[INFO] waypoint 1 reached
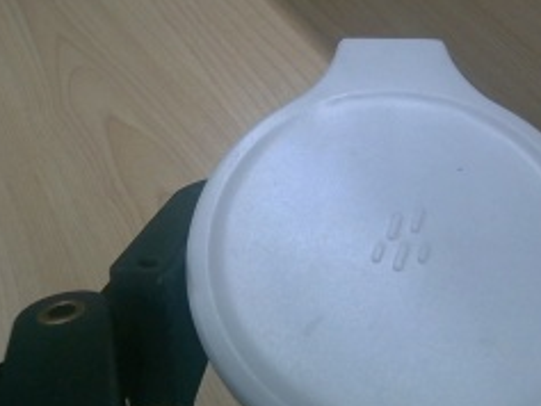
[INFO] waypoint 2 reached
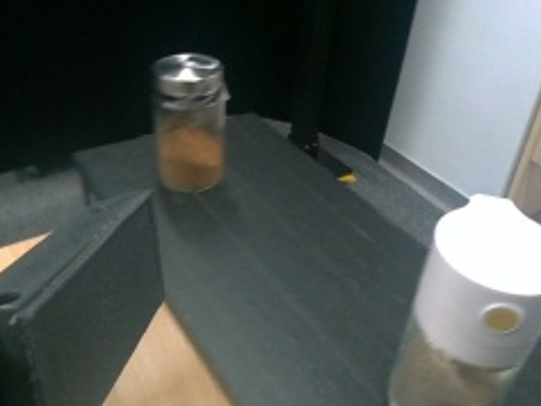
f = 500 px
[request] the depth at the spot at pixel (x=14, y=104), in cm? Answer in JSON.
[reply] {"value_cm": 103.1}
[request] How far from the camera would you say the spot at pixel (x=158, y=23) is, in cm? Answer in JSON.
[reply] {"value_cm": 111.1}
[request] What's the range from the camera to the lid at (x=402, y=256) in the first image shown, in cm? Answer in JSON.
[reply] {"value_cm": 8.1}
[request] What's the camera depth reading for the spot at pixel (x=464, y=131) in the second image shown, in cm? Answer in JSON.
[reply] {"value_cm": 186.8}
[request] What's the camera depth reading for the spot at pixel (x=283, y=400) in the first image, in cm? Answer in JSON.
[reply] {"value_cm": 7.3}
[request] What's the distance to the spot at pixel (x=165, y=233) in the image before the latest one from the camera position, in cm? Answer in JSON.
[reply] {"value_cm": 9.1}
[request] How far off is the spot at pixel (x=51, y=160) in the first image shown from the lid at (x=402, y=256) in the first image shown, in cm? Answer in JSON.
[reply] {"value_cm": 32.6}
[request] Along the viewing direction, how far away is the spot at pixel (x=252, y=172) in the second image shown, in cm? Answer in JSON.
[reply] {"value_cm": 50.2}
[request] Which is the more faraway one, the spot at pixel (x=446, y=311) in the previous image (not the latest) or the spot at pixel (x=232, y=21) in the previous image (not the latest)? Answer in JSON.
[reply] {"value": "spot at pixel (x=232, y=21) in the previous image (not the latest)"}
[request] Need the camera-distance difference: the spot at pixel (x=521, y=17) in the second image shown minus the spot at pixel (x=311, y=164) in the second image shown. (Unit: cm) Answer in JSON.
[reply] {"value_cm": 101.0}
